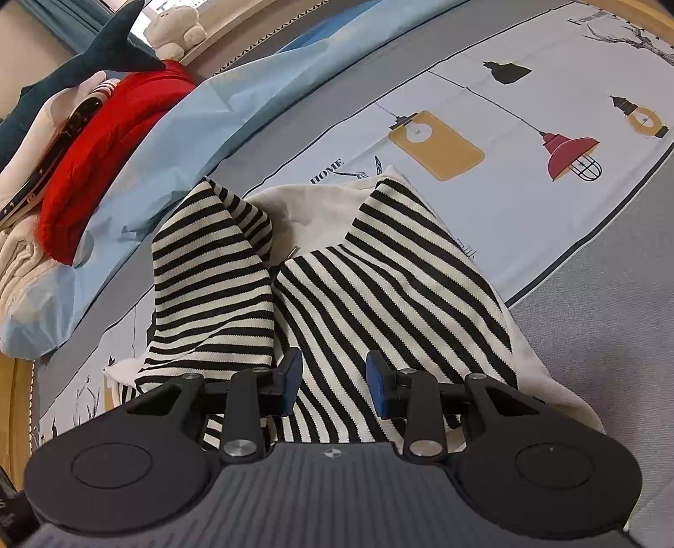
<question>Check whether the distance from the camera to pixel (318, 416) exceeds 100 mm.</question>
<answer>yes</answer>
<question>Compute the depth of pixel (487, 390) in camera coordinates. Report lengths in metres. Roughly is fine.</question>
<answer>0.08 m.</answer>
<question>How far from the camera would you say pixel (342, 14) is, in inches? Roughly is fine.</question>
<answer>Maybe 24 in.</answer>
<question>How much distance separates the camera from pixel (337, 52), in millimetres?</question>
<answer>Estimated at 471 mm.</answer>
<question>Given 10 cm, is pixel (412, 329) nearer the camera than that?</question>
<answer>no</answer>
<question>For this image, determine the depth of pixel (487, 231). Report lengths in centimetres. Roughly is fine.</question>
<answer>I'd estimate 24 cm.</answer>
